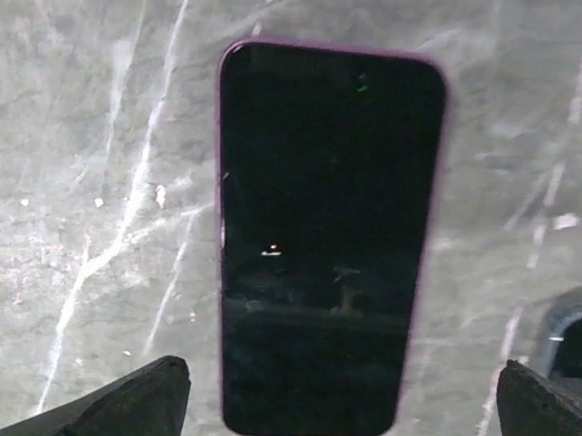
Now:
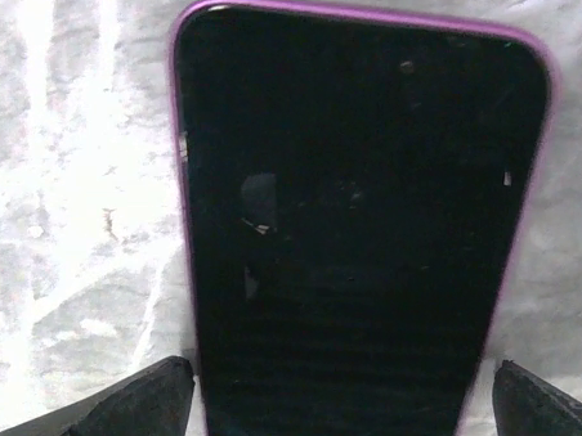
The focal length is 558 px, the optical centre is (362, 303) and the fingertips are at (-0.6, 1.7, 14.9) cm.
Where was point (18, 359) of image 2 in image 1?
[66, 313]
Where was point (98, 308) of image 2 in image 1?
[137, 263]
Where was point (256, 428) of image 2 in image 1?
[256, 359]
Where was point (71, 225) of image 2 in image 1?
[126, 197]
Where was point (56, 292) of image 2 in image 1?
[106, 252]
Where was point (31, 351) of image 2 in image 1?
[78, 305]
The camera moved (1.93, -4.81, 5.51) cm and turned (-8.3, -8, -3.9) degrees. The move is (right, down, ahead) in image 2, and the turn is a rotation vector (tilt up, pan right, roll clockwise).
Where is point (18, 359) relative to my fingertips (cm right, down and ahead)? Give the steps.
In image 1: (66, 313)
Lens distortion: small
Corrected for the turn = (66, 313) rotated by (8.3, 8, 3.9) degrees = (160, 217)
Disparity in x = 160 - 18 = 142 px
Pixels from centre = 160 - 362 = -202 px
Depth = (focal length × move right - pixels from centre × move ahead) / disparity = (558 × 1.93 - (-202) × 5.51) / 142 = (1076.94 - (-1113.02)) / 142 = 2189.96 / 142 = 15.4 cm
Right of the camera = (x - centre x) × depth / focal length = (18 - 362) × 15.4 / 558 = -9.5 cm
Down from the camera = (y - centre y) × depth / focal length = (359 - 303) × 15.4 / 558 = 1.5 cm
From the fingertips = (right, down, depth) - fingertips = (-9.5, 1.5, 15.4) - (-0.6, 1.7, 14.9) = (-8.9, -0.2, 0.5) cm
Between the fingers? no
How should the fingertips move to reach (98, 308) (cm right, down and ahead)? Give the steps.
In image 1: (137, 263)
Lens distortion: small
Corrected for the turn = (137, 263) rotated by (8.3, 8, 3.9) degrees = (225, 171)
Disparity in y = 171 - 308 = -137 px
Pixels from centre = 171 - 303 = -132 px
Depth = (focal length × move down - pixels from centre × move ahead) / disparity = (558 × (-4.81) - (-132) × 5.51) / (-137) = (-2683.98 - (-727.32)) / (-137) = -1956.66 / (-137) = 14.3 cm
Right of the camera = (x - centre x) × depth / focal length = (98 - 362) × 14.3 / 558 = -6.8 cm
Down from the camera = (y - centre y) × depth / focal length = (308 - 303) × 14.3 / 558 = 0.1 cm
From the fingertips = (right, down, depth) - fingertips = (-6.8, 0.1, 14.3) - (-0.6, 1.7, 14.9) = (-6.2, -1.6, -0.6) cm
Between the fingers? no
